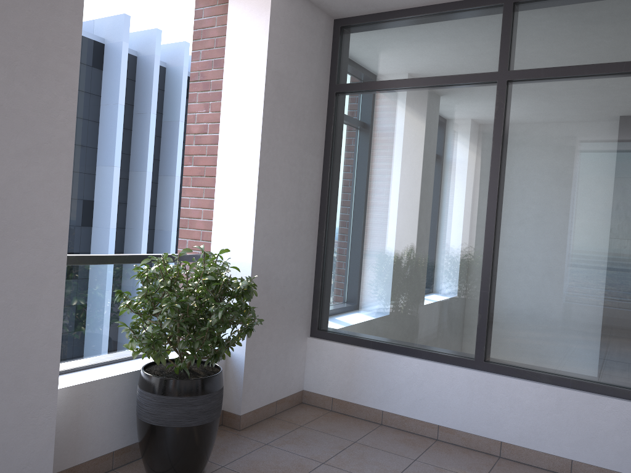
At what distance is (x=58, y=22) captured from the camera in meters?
2.24

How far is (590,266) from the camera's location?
320cm

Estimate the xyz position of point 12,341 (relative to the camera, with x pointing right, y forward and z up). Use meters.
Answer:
(-1.21, 2.17, -0.42)

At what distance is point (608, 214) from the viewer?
316 cm

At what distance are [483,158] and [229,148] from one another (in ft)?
5.42

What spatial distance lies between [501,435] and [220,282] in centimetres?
202

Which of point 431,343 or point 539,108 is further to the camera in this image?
point 431,343

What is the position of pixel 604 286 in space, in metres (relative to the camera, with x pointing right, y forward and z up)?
(1.68, 3.16, -0.29)

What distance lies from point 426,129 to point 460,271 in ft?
3.28

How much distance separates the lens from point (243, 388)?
349 centimetres

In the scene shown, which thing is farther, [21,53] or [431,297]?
[431,297]

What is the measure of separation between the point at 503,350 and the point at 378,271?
99 cm

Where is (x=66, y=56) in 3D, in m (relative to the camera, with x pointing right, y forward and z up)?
(-1.04, 2.28, 0.75)

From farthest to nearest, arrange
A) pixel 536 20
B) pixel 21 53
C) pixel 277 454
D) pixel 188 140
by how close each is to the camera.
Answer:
pixel 188 140
pixel 536 20
pixel 277 454
pixel 21 53

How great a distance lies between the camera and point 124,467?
9.42 ft

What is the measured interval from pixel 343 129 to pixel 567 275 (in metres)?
1.84

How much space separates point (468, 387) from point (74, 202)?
61751 mm

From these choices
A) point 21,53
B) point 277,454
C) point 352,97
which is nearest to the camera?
point 21,53

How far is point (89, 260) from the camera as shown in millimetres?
2823

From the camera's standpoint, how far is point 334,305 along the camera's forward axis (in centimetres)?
407

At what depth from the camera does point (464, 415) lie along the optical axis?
3500 mm

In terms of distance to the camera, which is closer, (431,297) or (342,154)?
(431,297)

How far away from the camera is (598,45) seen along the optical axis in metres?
3.21
